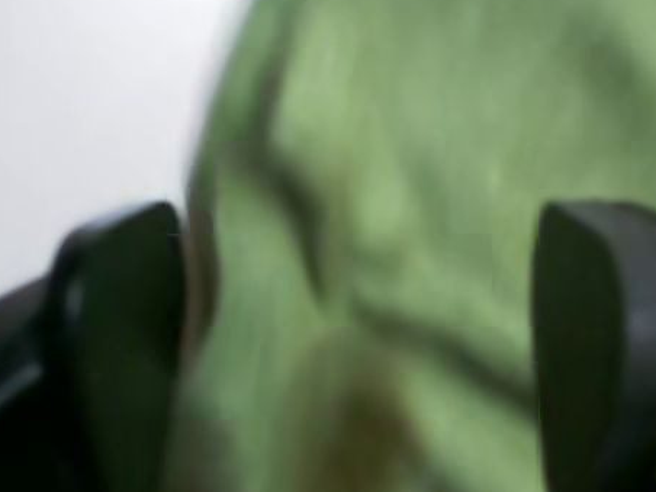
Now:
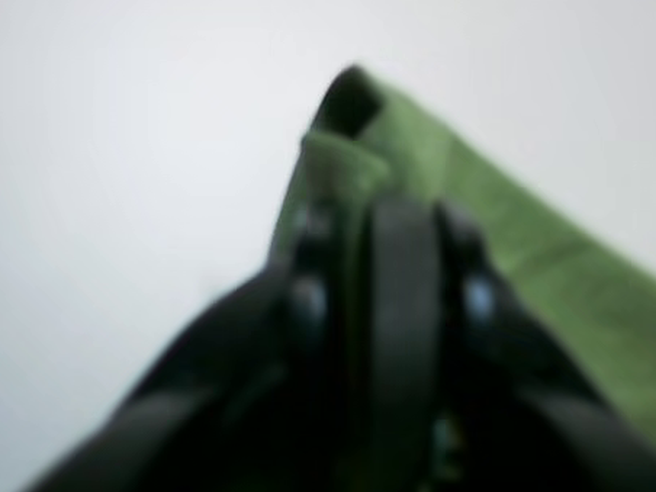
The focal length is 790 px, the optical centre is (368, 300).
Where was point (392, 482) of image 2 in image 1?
on the gripper
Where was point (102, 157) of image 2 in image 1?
out of view
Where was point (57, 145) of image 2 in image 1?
out of view
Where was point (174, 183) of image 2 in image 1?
out of view
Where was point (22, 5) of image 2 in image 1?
out of view
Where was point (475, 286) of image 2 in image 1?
on the gripper
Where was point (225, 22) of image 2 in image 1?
out of view
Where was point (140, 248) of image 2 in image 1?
out of view
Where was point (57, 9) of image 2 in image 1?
out of view
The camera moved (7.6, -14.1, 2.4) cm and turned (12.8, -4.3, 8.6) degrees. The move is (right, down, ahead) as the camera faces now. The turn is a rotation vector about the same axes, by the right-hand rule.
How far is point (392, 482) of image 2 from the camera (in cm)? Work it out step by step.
Same point in image 1: it moves with the camera, so can't triangulate
Depth ~ 10.1 cm
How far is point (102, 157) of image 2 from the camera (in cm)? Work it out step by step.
Same point in image 1: out of view, so can't triangulate
Depth ~ 17.3 cm
